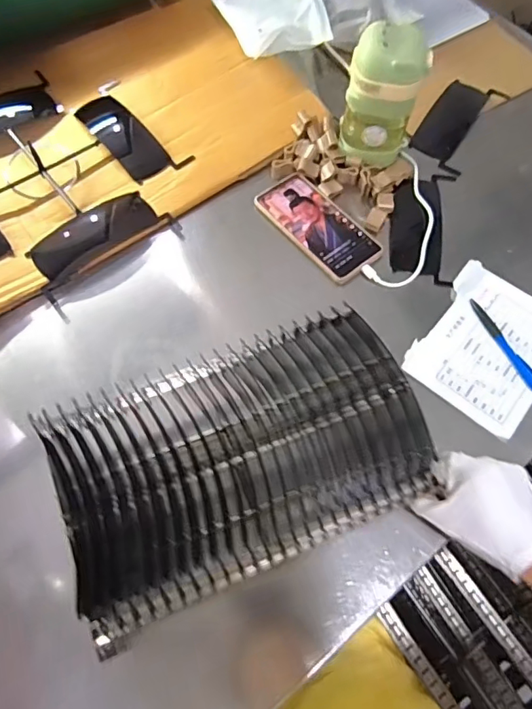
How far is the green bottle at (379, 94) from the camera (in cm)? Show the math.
Edges: (407, 23), (357, 161)
Actual span parallel to the image plane: about 17.7 cm
Span in pixels = sqrt((407 - 357)^2 + (161 - 23)^2) = 147 px
Focal length: about 500 px
Depth = focal length * actual span / span in pixels = 500 * 17.7 / 147 = 60.2 cm
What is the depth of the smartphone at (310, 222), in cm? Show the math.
Edges: (272, 186), (361, 269)
Actual span parallel to the image plane: about 14.8 cm
Span in pixels = sqrt((361 - 272)^2 + (269 - 186)^2) = 122 px
Depth = focal length * actual span / span in pixels = 500 * 14.8 / 122 = 60.7 cm
